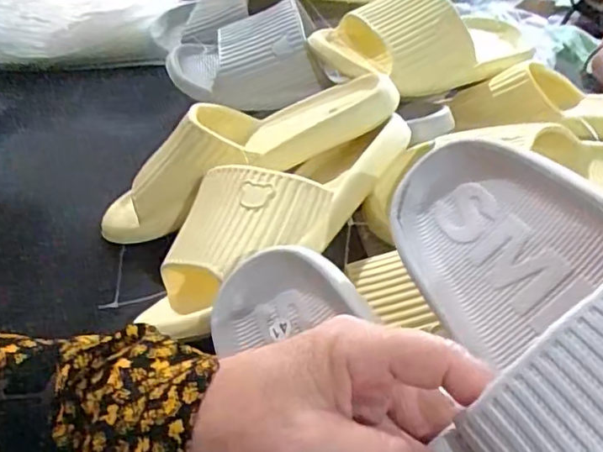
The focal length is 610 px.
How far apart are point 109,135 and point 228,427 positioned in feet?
1.81

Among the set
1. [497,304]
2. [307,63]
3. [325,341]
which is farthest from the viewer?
[307,63]

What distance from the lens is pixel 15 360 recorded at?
0.28 meters

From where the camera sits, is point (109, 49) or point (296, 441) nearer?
point (296, 441)

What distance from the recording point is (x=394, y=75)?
57.0 cm

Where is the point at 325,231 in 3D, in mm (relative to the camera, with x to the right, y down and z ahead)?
(16, 4, 406)

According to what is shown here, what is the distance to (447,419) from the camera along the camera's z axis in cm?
23.4

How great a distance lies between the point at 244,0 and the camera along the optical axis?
653mm

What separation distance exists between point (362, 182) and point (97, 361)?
0.767 feet

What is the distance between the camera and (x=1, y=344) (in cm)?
29.0

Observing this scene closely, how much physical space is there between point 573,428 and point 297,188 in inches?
9.65

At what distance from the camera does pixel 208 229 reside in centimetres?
41.2

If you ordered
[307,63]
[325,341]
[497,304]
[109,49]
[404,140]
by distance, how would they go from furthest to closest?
[109,49] → [307,63] → [404,140] → [497,304] → [325,341]

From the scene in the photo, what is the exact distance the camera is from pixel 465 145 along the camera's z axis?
326 millimetres

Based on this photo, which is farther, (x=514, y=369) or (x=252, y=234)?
(x=252, y=234)

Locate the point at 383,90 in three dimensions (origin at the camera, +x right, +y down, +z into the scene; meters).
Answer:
(0.064, -0.107, 0.481)

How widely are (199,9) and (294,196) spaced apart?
40.7cm

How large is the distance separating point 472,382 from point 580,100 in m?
0.49

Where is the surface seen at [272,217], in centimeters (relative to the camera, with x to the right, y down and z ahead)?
(-1.9, -0.6, 39.6)

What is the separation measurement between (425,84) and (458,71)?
34mm

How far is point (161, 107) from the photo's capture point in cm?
74.0

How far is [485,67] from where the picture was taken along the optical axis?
58.8 cm

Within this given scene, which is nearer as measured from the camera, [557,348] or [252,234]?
[557,348]
